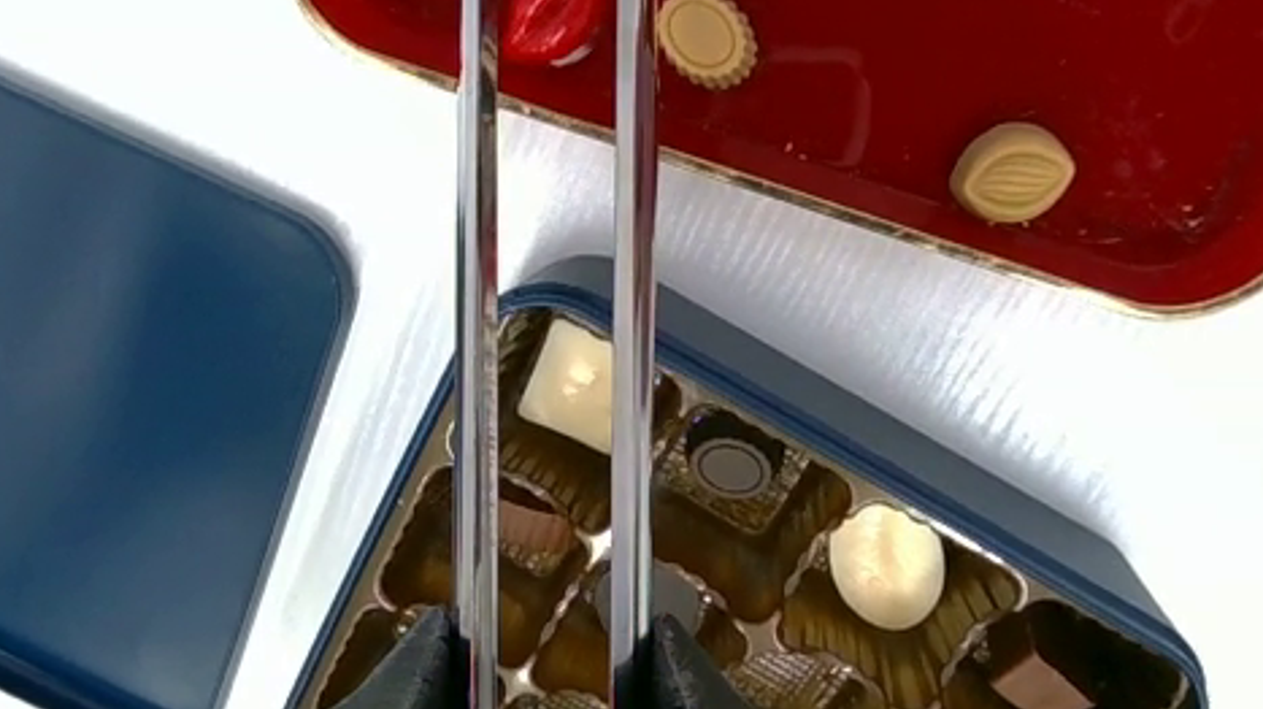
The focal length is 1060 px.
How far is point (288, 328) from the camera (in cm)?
29.2
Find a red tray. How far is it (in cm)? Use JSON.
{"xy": [1207, 17], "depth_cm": 22.8}
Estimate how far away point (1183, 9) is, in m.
0.228
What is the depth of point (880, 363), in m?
0.267
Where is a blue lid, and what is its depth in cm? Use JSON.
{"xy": [22, 353], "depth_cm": 31.1}
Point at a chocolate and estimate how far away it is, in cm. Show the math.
Position in the image: (1039, 667)
Endpoints: (991, 687), (1079, 651)
Span in the image = √((1079 - 991)² + (687 - 651)²) = 95 px
True span ≈ 2.2 cm
Depth = focal length · true span / span in the image = 1060 · 2.2 / 95 = 24.5 cm
